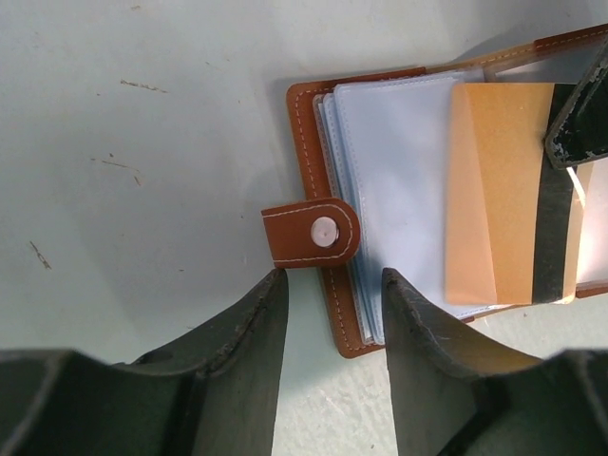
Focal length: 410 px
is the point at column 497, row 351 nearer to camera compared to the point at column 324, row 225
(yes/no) yes
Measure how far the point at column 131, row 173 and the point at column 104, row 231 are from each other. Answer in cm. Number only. 2.2
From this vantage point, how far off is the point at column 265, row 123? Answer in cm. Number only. 15.3
